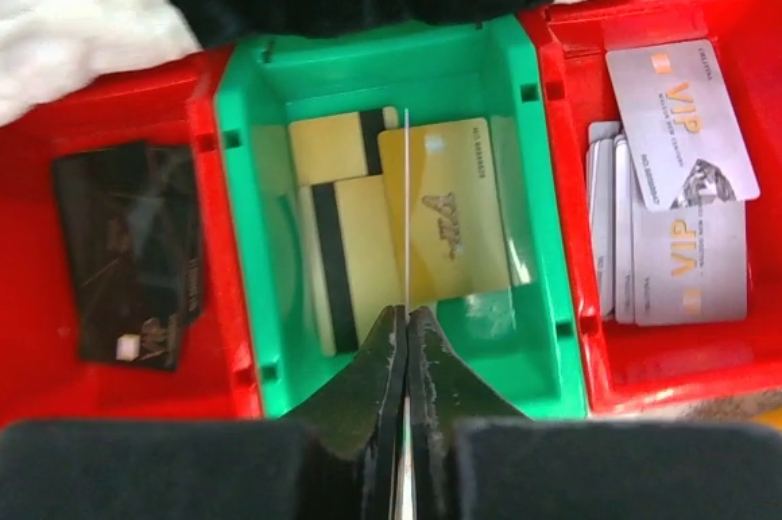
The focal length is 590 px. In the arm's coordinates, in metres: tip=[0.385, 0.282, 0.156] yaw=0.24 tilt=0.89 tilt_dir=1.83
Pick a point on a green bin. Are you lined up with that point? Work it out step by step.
Green bin: at (266, 255)
Where the gripper would land if lowered vertically: (418, 288)
Gap right in the image ≈ -0.057 m
Gap up in the image ≈ 0.016 m
Image right, in the arm's axes = (cos(yaw), sin(yaw)) = (cos(0.24), sin(0.24)) = (0.971, 0.238)
Image up, in the arm's axes = (-sin(yaw), cos(yaw)) = (-0.238, 0.971)
Move = gap right * image right + gap up * image up = -0.057 * (0.971, 0.238) + 0.016 * (-0.238, 0.971) = (-0.059, 0.002) m
Target = tip + move = (0.385, 0.282) + (-0.059, 0.002) = (0.326, 0.284) m
Distance to move = sqrt((-0.059)^2 + 0.002^2) = 0.059 m
Lined up (within 0.02 m)? 0.059 >= 0.02, so no
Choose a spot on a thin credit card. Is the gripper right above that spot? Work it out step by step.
Thin credit card: at (406, 187)
Where the gripper would land if lowered vertically: (418, 288)
Gap right in the image ≈ -0.007 m
Gap up in the image ≈ 0.049 m
Image right, in the arm's axes = (cos(yaw), sin(yaw)) = (cos(0.24), sin(0.24)) = (0.971, 0.238)
Image up, in the arm's axes = (-sin(yaw), cos(yaw)) = (-0.238, 0.971)
Move = gap right * image right + gap up * image up = -0.007 * (0.971, 0.238) + 0.049 * (-0.238, 0.971) = (-0.018, 0.046) m
Target = tip + move = (0.385, 0.282) + (-0.018, 0.046) = (0.367, 0.328) m
Distance to move = sqrt((-0.018)^2 + 0.046^2) = 0.049 m
Lined up (within 0.02 m)? 0.049 >= 0.02, so no
